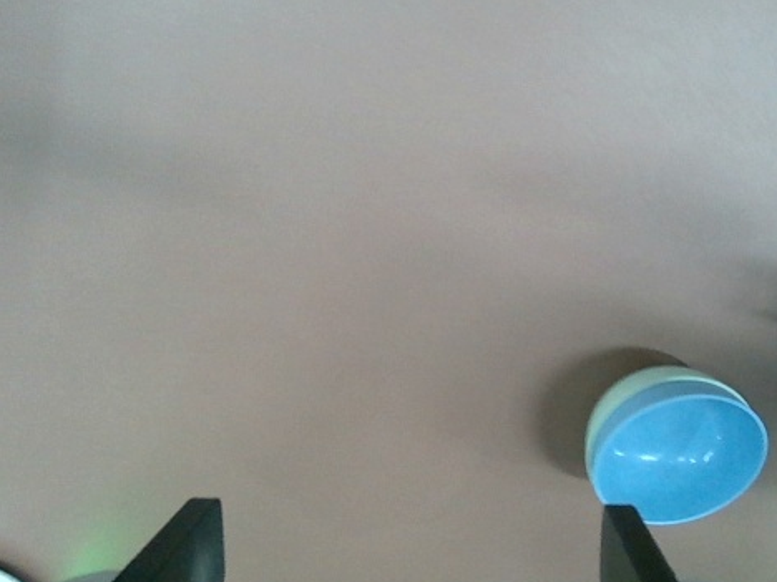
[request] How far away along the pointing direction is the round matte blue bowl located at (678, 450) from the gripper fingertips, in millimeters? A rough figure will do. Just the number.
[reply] 358
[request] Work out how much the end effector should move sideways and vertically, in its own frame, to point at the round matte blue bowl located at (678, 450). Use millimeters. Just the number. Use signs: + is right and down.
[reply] [+195, +97]
